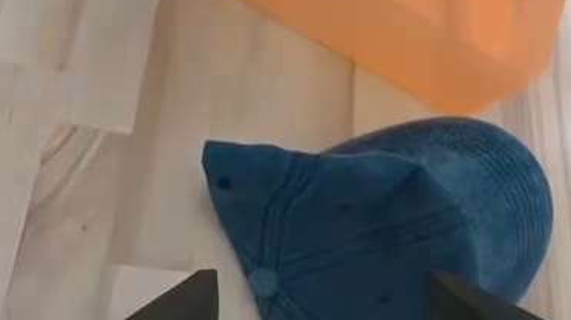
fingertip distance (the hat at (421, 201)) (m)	0.156
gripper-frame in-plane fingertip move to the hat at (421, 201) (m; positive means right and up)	0.059, -0.031
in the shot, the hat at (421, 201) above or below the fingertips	above
